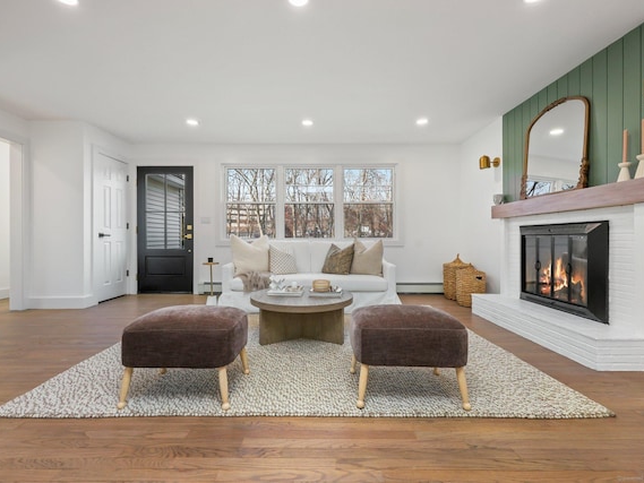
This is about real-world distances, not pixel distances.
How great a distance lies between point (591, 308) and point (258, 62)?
3.45 metres

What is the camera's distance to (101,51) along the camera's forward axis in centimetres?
262

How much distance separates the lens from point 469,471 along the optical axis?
129cm

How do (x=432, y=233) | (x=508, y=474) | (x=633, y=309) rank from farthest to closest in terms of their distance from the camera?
(x=432, y=233) > (x=633, y=309) > (x=508, y=474)

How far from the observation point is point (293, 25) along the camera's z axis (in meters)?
2.34

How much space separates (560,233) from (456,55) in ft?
6.14

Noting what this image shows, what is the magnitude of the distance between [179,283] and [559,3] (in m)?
5.44

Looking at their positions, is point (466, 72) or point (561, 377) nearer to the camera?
point (561, 377)

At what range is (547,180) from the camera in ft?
11.1

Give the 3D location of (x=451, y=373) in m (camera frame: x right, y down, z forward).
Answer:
(0.85, 0.88, 2.20)

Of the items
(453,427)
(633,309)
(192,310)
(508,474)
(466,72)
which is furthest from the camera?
(466,72)

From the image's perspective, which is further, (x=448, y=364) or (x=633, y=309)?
(x=633, y=309)

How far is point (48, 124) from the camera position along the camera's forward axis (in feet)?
13.7

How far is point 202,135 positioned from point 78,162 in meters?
1.62

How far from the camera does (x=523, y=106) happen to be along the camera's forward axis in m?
3.81

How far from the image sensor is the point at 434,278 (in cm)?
538

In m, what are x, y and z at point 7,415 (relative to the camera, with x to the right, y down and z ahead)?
(-1.59, 0.88, 1.63)

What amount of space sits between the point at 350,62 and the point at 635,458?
3.01 meters

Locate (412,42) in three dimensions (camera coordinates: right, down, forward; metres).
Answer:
(0.69, -1.53, 2.56)

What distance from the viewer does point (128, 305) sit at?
436 cm

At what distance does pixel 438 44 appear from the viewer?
2.59 meters

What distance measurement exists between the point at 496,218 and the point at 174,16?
3.94 m

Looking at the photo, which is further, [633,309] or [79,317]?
[79,317]
